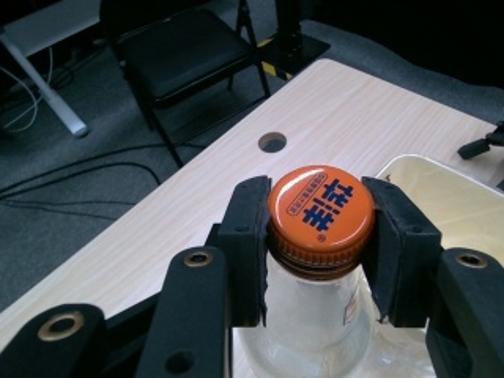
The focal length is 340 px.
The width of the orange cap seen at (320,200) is 2.6 centimetres.
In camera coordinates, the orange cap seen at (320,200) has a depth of 9.1 centimetres.
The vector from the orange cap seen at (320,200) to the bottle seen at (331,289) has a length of 2.5 centimetres.
